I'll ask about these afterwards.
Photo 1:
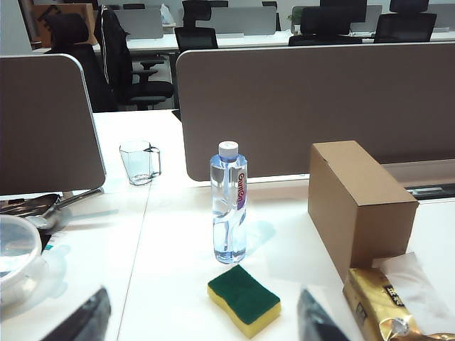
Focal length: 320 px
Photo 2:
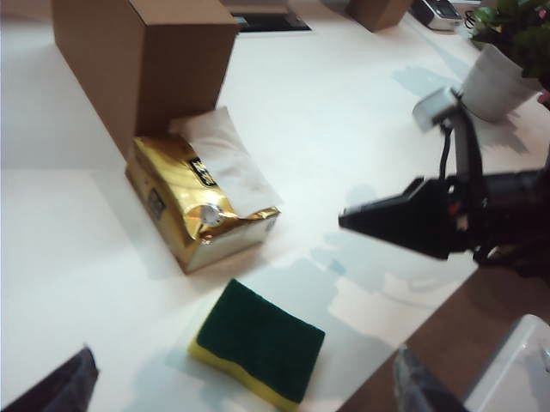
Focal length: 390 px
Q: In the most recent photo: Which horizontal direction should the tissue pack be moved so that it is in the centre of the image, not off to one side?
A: right
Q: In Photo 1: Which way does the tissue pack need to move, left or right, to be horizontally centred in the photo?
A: left
